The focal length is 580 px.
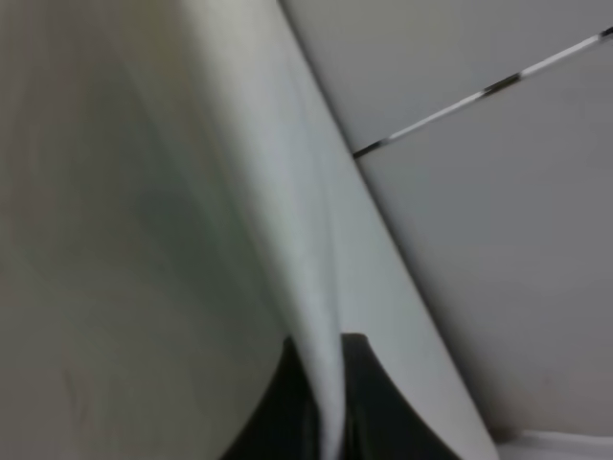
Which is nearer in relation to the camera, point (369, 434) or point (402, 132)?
point (369, 434)

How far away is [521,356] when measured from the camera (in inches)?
25.59

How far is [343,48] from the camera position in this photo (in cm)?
61.1

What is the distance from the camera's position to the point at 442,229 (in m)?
0.64

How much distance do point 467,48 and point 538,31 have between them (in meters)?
0.06

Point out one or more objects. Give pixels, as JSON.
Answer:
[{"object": "cloth", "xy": [240, 192]}]

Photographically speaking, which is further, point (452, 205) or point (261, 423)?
point (452, 205)

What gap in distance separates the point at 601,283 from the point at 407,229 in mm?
206

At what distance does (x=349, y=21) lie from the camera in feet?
1.95

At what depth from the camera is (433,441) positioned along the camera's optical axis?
0.08m

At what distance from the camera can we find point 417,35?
562 millimetres

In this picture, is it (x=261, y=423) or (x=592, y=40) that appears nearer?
(x=261, y=423)

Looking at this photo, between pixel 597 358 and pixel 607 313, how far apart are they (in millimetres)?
57

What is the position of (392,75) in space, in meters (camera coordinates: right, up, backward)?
(0.090, 0.163, -0.595)

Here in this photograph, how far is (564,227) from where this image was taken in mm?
560

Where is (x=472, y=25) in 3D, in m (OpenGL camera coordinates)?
(0.152, 0.189, -0.529)

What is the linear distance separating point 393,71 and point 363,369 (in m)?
0.53

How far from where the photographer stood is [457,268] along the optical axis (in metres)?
0.65
